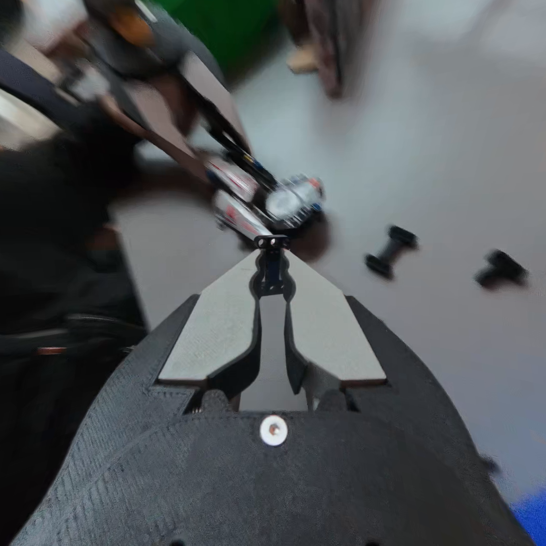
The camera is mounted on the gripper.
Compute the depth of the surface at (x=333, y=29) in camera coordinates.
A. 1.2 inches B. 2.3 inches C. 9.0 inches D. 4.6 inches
C
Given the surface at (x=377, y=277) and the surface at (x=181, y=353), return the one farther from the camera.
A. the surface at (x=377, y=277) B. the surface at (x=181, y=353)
A
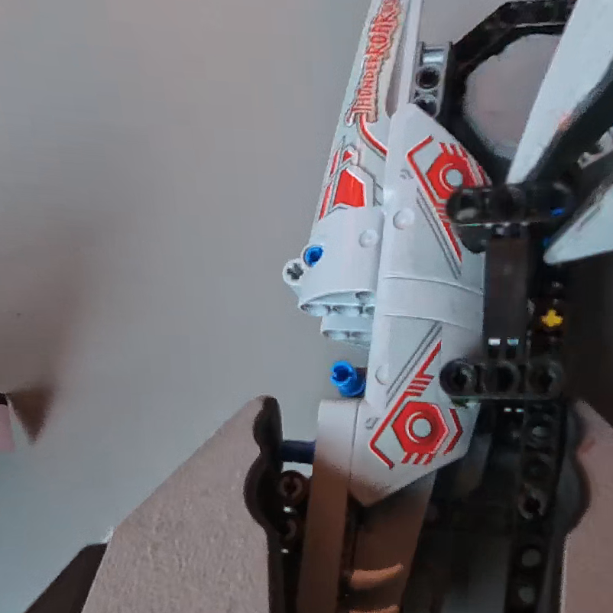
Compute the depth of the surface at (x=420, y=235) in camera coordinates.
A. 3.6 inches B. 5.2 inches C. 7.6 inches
B
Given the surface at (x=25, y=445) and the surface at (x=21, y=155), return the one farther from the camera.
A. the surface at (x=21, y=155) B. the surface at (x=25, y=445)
A
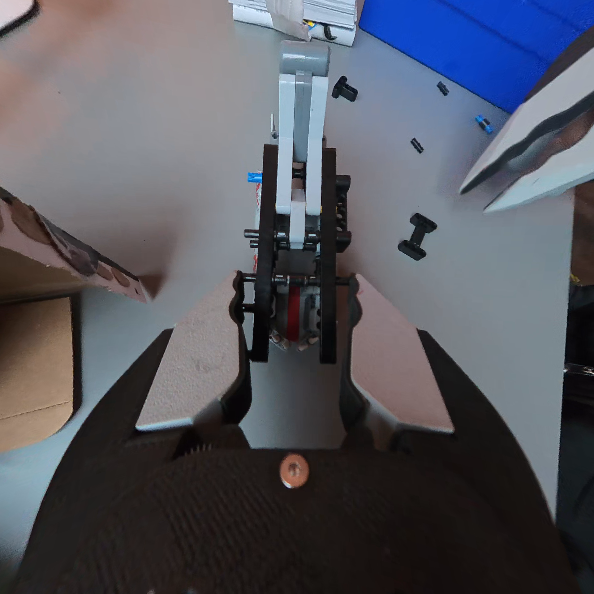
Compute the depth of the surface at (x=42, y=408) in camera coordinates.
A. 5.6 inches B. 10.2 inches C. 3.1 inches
A
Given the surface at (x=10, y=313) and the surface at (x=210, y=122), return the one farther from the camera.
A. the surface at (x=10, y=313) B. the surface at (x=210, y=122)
B
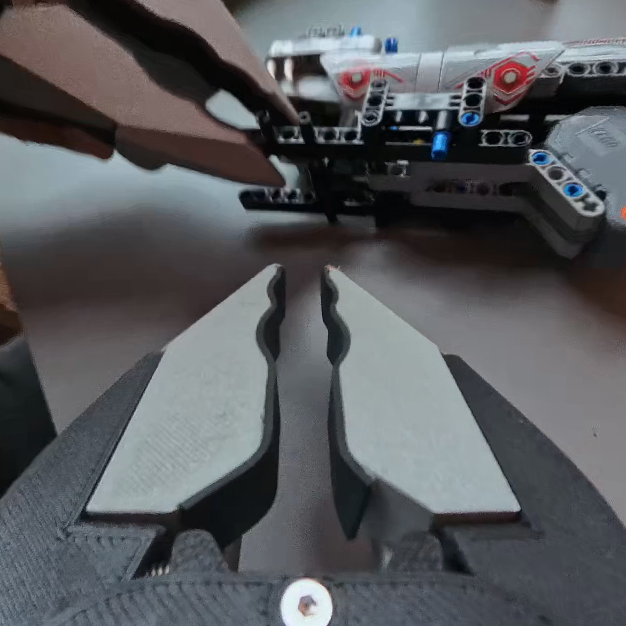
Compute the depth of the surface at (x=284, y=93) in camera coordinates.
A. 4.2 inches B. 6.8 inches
B
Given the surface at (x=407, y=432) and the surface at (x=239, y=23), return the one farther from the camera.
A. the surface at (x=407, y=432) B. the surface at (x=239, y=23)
B
